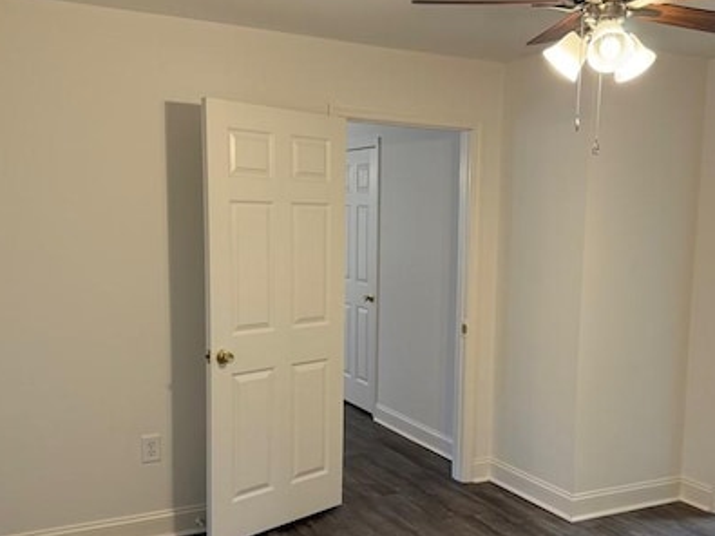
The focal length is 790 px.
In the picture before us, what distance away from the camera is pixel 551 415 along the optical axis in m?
3.98

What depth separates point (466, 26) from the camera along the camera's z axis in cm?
344

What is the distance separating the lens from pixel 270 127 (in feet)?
11.6

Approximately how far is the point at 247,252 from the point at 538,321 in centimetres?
157

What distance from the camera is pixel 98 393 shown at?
11.4 ft

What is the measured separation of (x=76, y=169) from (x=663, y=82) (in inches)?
107

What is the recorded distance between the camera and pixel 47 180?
10.9ft

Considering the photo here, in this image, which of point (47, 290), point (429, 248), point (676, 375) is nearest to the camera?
point (47, 290)

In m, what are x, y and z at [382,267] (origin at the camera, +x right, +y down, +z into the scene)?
(0.18, 0.00, 5.49)

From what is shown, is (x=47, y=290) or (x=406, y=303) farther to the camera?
(x=406, y=303)

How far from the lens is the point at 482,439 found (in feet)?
14.5

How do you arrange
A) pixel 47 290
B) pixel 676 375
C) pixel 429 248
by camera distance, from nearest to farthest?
pixel 47 290 → pixel 676 375 → pixel 429 248

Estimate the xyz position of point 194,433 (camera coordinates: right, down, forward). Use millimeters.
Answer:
(-750, 768, 3675)

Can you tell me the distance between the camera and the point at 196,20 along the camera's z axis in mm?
3544

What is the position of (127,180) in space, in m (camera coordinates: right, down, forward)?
(-0.97, -0.37, 3.46)

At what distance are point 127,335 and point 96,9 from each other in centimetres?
134

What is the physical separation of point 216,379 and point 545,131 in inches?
79.8

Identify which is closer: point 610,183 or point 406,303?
point 610,183

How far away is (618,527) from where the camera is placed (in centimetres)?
373

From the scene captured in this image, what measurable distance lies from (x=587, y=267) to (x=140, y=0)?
7.47 feet

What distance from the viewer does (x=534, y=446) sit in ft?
13.4

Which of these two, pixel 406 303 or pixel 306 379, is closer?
pixel 306 379

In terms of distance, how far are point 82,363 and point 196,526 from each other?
0.94 metres
